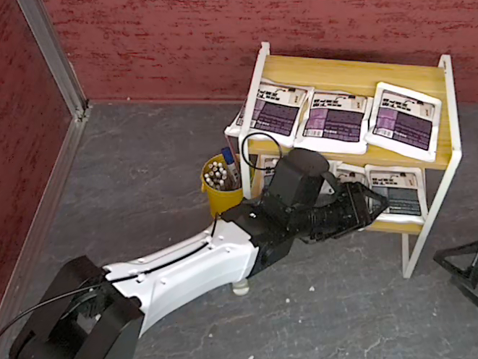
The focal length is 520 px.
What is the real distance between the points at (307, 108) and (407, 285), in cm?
40.3
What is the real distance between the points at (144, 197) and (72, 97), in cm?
35.3
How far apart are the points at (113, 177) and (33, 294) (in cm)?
27.2
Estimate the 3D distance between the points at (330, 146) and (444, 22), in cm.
53.3
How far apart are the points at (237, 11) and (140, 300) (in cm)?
73.2
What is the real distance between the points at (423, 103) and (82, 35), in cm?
76.4
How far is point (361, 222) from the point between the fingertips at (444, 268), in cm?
13.0
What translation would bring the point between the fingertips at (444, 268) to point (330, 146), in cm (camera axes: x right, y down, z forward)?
-15.8, -16.8, -1.0
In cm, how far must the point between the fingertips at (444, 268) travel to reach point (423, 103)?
23.5
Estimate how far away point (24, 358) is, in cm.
47.2
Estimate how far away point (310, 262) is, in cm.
98.2
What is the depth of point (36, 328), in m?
0.473
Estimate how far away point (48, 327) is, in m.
0.469
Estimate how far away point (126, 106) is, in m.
1.239
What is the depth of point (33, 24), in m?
1.066
